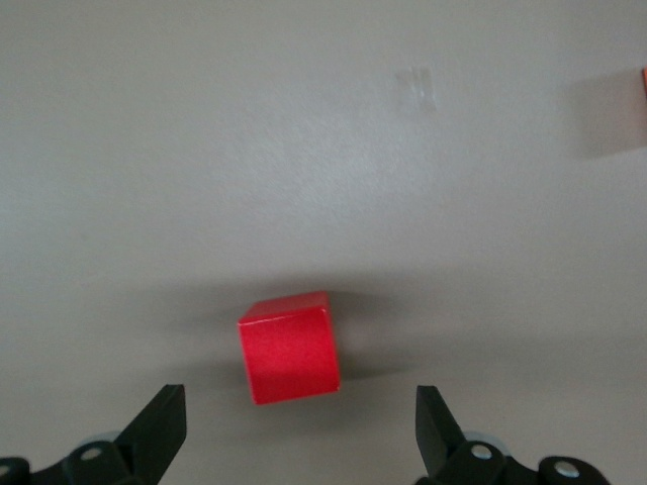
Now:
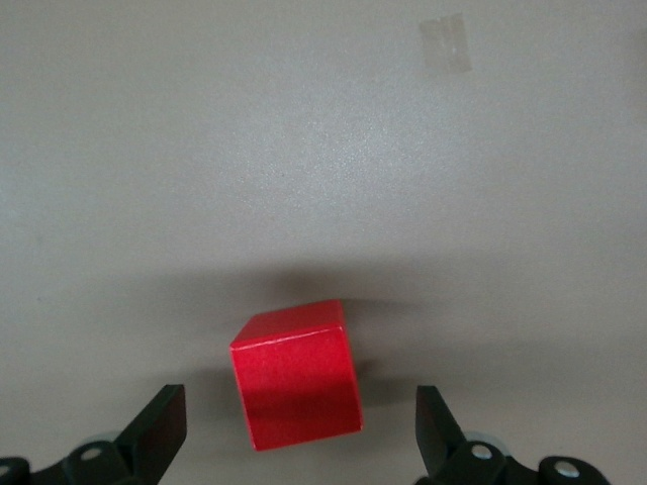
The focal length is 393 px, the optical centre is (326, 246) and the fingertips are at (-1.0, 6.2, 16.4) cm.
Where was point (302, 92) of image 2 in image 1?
[300, 123]
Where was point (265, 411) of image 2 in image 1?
[264, 374]
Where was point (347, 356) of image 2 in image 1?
[329, 331]
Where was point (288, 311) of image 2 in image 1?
[284, 298]
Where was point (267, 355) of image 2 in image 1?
[266, 329]
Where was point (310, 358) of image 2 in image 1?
[300, 332]
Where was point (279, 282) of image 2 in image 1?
[278, 277]
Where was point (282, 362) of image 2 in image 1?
[278, 335]
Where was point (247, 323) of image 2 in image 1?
[250, 306]
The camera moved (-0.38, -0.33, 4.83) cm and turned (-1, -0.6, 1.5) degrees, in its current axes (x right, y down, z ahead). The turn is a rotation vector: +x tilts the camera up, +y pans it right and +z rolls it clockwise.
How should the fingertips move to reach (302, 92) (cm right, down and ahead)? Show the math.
Same point in image 1: (300, 123)
Lens distortion: small
Corrected for the turn = (300, 123) rotated by (1, 0.6, -1.5) degrees = (301, 116)
Parallax in y = 116 - 92 = 24 px
Pixels from centre = 116 - 246 = -130 px
Depth = (focal length × move down - pixels from centre × move ahead) / parallax = (393 × (-0.33) - (-130) × 4.83) / 24 = (-129.69 - (-627.9)) / 24 = 498.21 / 24 = 20.8 cm
Right of the camera = (x - centre x) × depth / focal length = (302 - 326) × 20.8 / 393 = -1.3 cm
Down from the camera = (y - centre y) × depth / focal length = (92 - 246) × 20.8 / 393 = -8.2 cm
From the fingertips = (right, down, depth) - fingertips = (-1.3, -8.2, 20.8) - (-1.0, 6.2, 16.4) = (-0.3, -14.4, 4.4) cm
Between the fingers? no
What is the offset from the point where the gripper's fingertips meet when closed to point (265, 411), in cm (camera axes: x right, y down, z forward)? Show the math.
Same point in image 1: (264, 374)
Lens distortion: small
Corrected for the turn = (264, 374) rotated by (1, 0.6, -1.5) degrees = (272, 368)
Parallax in y = 368 - 411 = -43 px
Pixels from centre = 368 - 246 = 122 px
Depth = (focal length × move down - pixels from centre × move ahead) / parallax = (393 × (-0.33) - 122 × 4.83) / (-43) = (-129.69 - 589.26) / (-43) = -718.95 / (-43) = 16.7 cm
Right of the camera = (x - centre x) × depth / focal length = (265 - 326) × 16.7 / 393 = -2.6 cm
Down from the camera = (y - centre y) × depth / focal length = (411 - 246) × 16.7 / 393 = 7.0 cm
From the fingertips = (right, down, depth) - fingertips = (-2.6, 7.0, 16.7) - (-1.0, 6.2, 16.4) = (-1.6, 0.8, 0.3) cm
Between the fingers? yes
